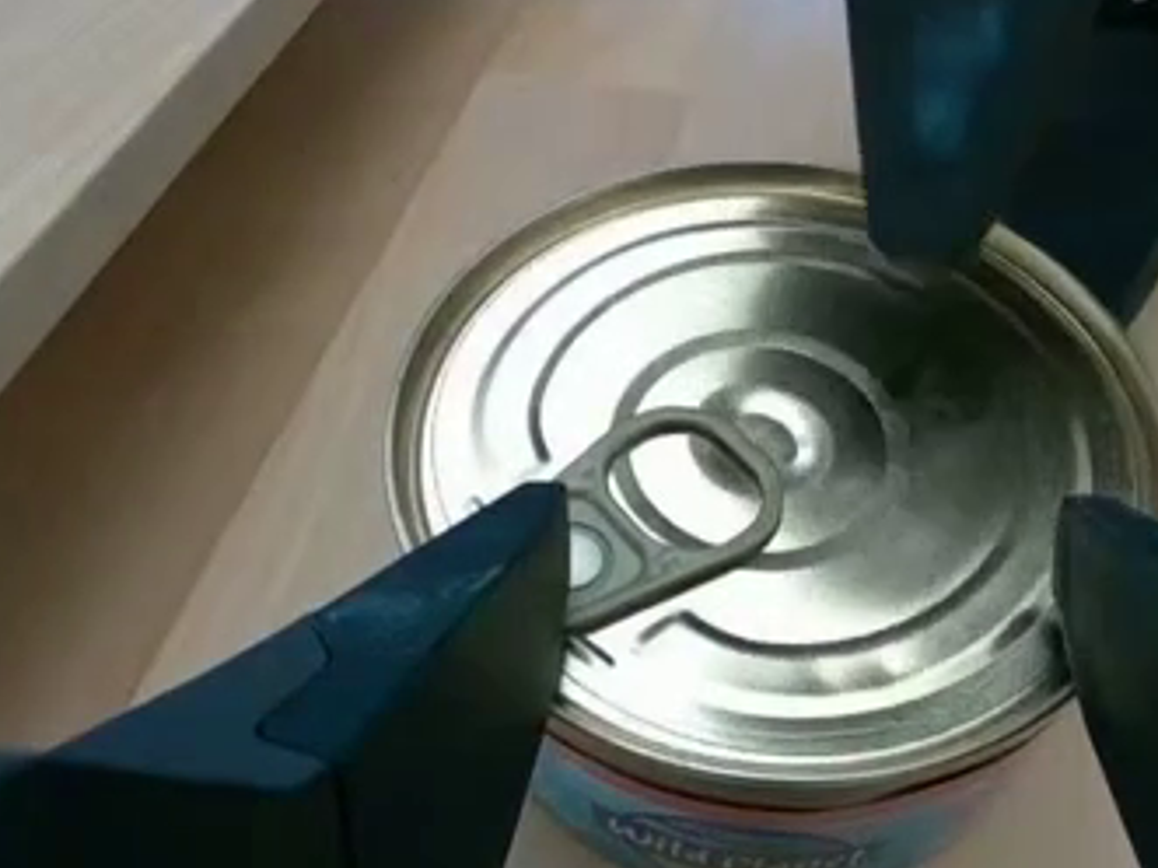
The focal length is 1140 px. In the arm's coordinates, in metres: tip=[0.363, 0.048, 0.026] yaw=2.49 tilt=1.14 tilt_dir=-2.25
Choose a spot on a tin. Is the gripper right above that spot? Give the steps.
Tin: at (795, 715)
Going straight down, the gripper lands at: (812, 560)
Error right in the picture ≈ -0.002 m
Error up in the picture ≈ -0.015 m
Picture right, in the arm's axes = (cos(yaw), sin(yaw)) = (cos(2.49), sin(2.49)) = (-0.795, 0.606)
Picture up, in the arm's axes = (-sin(yaw), cos(yaw)) = (-0.606, -0.795)
Move = error right · picture right + error up · picture up = -0.002 · (-0.795, 0.606) + (-0.015) · (-0.606, -0.795) = (0.011, 0.011) m
New position = tip + move = (0.363, 0.048) + (0.011, 0.011) = (0.374, 0.059) m
Distance to move = √(0.011² + 0.011²) = 0.016 m
Lined up (within 0.02 m)? 0.016 < 0.02, so yes
